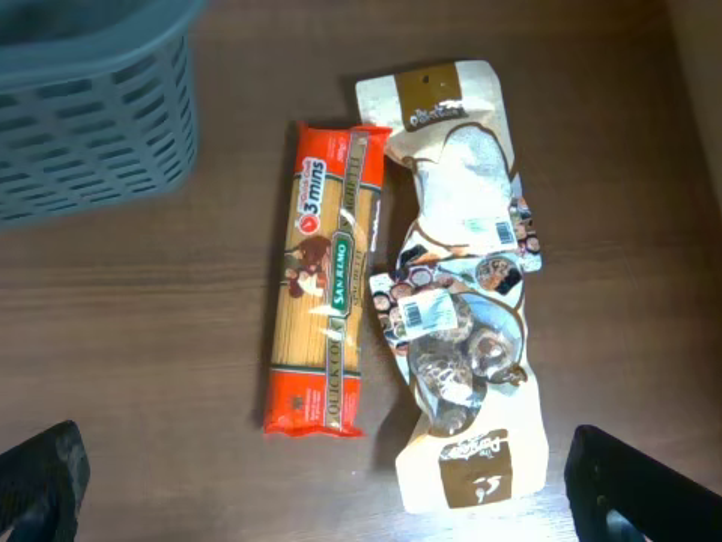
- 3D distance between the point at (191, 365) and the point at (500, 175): 36.0 cm
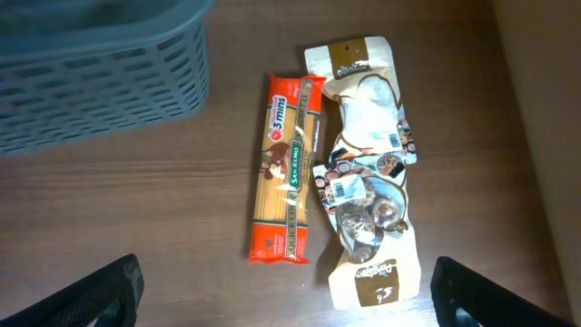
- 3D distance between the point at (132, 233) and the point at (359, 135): 38.4 cm
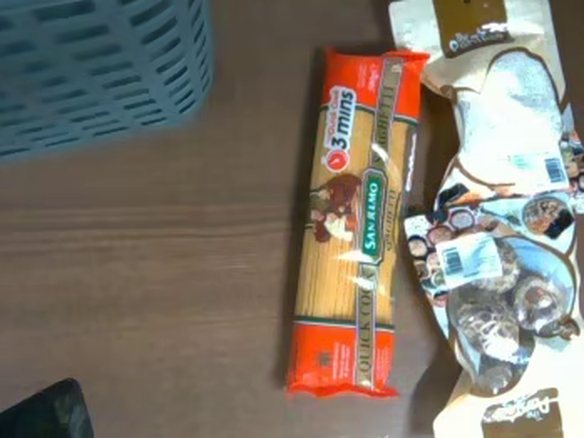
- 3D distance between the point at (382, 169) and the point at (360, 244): 6.8 cm
